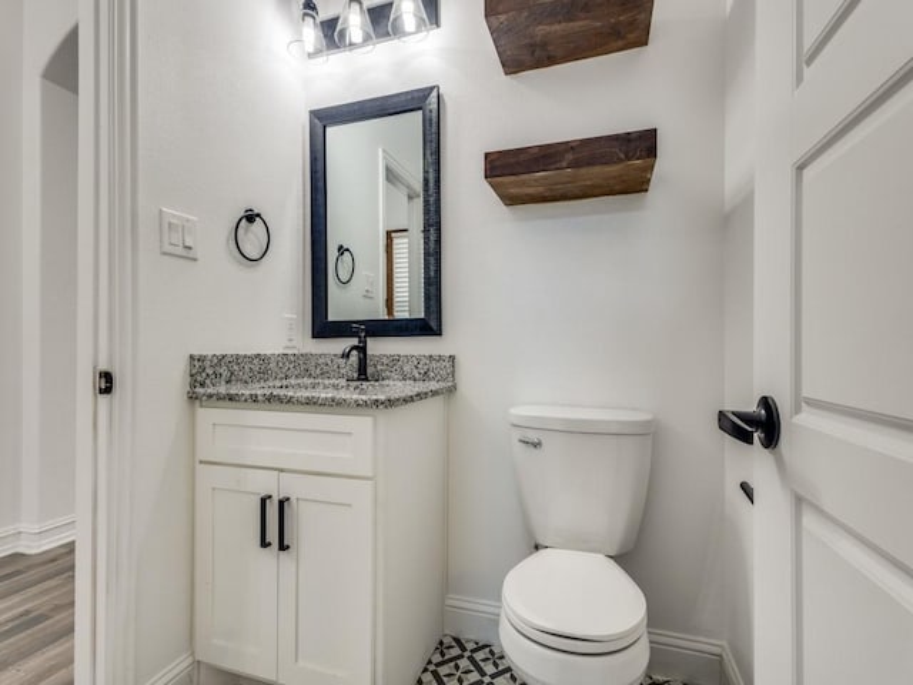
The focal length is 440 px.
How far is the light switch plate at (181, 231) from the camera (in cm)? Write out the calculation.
Edge pixels: (178, 211), (178, 257)
Physical size ≈ 13.3 cm
Apparent size = 257 − 211 = 46 px
Distance from the camera = focal length × physical size ÷ apparent size = 440 × 13.3 ÷ 46 = 127.2 cm
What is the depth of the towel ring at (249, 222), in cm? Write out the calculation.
Edge pixels: (251, 207), (251, 263)
Physical size ≈ 19.7 cm
Apparent size = 263 − 207 = 56 px
Distance from the camera = focal length × physical size ÷ apparent size = 440 × 19.7 ÷ 56 = 154.8 cm
